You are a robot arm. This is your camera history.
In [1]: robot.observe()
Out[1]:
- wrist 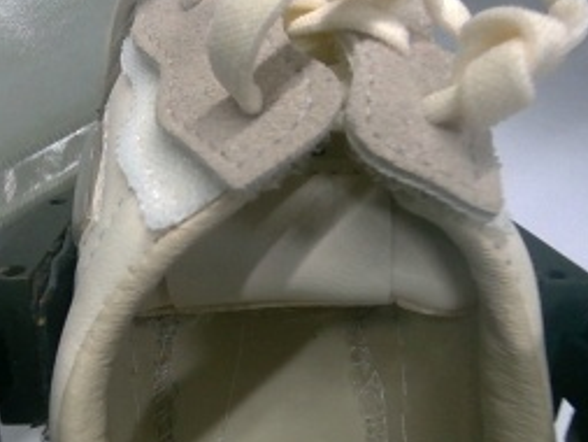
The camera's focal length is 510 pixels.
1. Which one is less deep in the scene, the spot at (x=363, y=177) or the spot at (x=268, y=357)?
spot at (x=363, y=177)
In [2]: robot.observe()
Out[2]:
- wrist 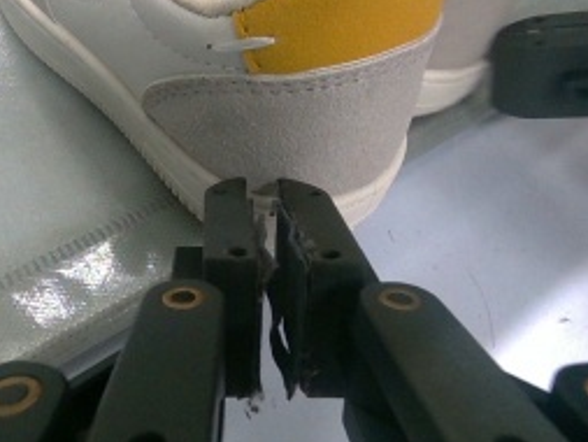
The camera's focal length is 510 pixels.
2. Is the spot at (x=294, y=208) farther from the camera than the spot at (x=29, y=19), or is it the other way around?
spot at (x=29, y=19)
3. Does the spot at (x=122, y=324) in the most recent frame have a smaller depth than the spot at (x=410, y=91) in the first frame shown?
no
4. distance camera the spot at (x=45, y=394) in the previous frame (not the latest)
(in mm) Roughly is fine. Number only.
69
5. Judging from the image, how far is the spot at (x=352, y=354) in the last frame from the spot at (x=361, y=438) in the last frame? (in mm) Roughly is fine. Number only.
13
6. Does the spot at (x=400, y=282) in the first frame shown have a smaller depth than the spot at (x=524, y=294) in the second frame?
yes
